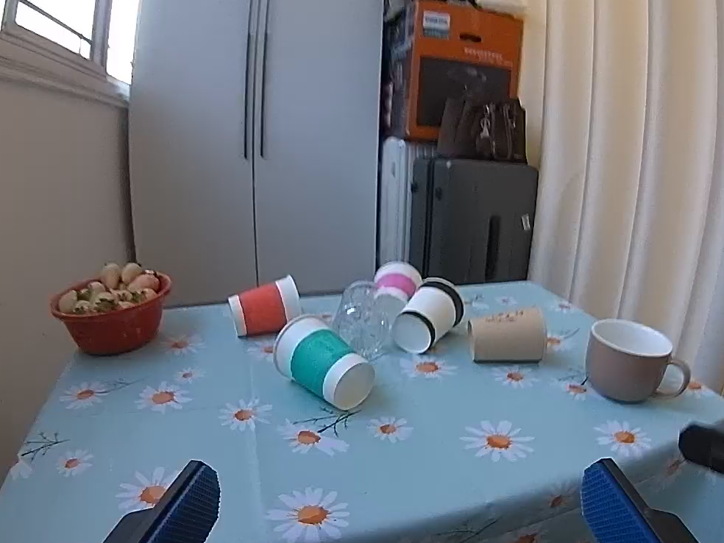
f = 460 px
Query: If we keep only the pixel columns to the right of the taupe mug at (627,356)'s center, is the red cup at (260,310)'s center kept?
Result: no
Query: Trimming the picture from its left side, which would disappear sooner: the red cup at (260,310) or the taupe mug?
Result: the red cup
